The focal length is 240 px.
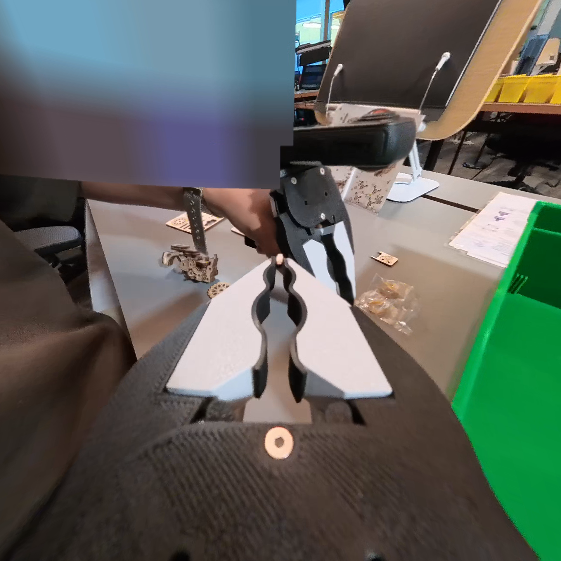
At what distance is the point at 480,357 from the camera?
0.12m

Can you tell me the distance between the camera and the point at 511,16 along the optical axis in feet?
1.01

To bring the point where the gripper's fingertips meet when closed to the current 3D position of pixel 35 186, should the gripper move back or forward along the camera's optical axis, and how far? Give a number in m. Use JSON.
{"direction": "forward", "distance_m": 0.076}

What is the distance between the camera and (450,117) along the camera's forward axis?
365mm

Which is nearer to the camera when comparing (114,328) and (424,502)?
(424,502)

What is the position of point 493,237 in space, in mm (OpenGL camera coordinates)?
(336, 68, -372)

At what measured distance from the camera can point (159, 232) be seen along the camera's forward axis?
1.438ft

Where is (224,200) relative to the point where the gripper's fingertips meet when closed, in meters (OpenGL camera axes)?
(-0.056, 0.065, -0.080)

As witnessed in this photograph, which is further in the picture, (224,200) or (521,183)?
(521,183)

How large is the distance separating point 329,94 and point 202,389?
62.1cm

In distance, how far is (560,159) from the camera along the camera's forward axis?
1532mm

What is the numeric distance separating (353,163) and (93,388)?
11.04 inches

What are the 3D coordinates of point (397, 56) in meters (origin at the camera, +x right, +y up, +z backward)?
(0.203, 0.389, -0.408)

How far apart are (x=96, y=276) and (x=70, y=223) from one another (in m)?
0.86

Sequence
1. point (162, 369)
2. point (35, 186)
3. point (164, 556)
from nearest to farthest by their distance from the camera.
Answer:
point (164, 556) < point (162, 369) < point (35, 186)

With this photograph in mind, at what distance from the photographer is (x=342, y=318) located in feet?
0.29

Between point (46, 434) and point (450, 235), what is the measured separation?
1.724 ft

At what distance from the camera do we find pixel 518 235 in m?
0.38

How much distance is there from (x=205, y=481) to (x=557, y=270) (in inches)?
14.21

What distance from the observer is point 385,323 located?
0.843ft

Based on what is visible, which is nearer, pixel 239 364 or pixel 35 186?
pixel 239 364

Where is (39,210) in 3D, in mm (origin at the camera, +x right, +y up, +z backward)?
(-245, 71, -238)

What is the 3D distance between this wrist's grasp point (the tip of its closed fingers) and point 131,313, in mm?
231

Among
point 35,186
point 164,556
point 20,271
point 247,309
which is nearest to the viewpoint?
point 164,556

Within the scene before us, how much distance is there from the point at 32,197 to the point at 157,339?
183 millimetres

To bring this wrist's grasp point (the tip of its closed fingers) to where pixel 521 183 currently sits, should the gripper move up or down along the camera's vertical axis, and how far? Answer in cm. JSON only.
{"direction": "up", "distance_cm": 75.2}

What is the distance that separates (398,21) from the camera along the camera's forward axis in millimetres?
407
